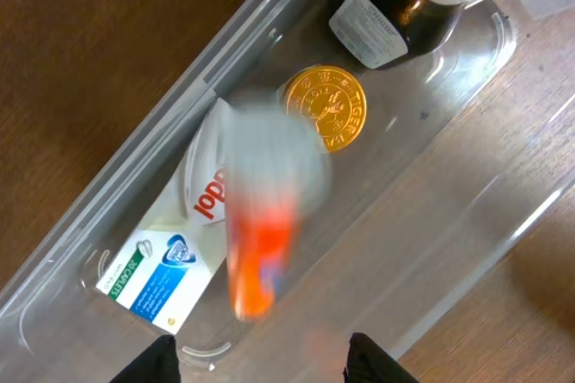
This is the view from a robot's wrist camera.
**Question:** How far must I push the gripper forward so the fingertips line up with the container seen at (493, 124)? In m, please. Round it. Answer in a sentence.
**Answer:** Only counting the approach direction, the container is forward of the fingertip plane by 0.18 metres.

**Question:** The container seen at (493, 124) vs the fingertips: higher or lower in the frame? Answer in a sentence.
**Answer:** In the frame, the container seen at (493, 124) appears higher than the fingertips.

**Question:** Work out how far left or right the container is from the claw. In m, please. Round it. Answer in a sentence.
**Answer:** To be in line with the container, the fingertips should slide 0.15 metres right.

